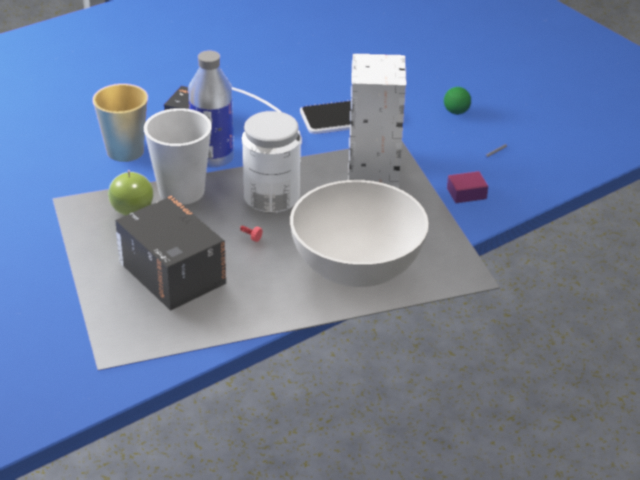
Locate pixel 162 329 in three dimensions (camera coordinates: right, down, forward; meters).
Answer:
(-0.191, 0.109, 1.530)

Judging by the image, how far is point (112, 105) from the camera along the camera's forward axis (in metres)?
1.81

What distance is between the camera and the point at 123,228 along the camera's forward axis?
1572mm

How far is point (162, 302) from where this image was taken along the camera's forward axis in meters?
1.56

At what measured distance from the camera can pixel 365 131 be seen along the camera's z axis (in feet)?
5.41

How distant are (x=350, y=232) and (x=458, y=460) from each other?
3.385ft

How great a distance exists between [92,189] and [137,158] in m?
0.09

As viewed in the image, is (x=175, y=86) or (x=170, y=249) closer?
(x=170, y=249)

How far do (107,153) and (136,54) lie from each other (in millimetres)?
294

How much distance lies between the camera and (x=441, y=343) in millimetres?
2830

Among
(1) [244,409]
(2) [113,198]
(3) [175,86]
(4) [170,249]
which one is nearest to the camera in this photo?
(4) [170,249]

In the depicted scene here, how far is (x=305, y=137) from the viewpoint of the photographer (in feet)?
6.13

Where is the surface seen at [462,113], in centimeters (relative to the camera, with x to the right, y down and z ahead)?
(21.6, -19.2, 191.2)

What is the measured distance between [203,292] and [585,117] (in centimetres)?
69.9

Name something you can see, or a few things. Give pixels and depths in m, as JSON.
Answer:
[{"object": "box", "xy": [171, 252], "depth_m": 1.534}, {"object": "cup", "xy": [179, 160], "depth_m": 1.671}]

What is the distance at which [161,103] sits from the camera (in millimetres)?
1934

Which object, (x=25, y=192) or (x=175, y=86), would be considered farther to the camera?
(x=175, y=86)

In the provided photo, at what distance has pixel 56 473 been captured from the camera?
8.242 ft
